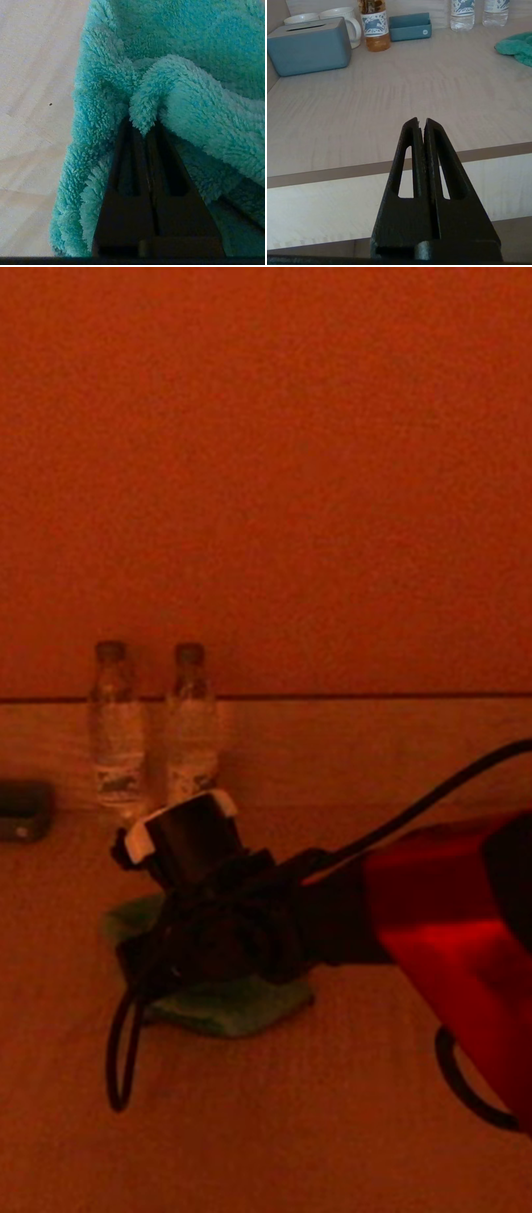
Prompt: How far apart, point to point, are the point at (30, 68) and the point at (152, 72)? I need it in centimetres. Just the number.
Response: 6.7

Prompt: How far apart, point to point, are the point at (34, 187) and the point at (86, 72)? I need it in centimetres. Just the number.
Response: 6.3

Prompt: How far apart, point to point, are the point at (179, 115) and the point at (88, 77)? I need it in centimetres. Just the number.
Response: 4.5

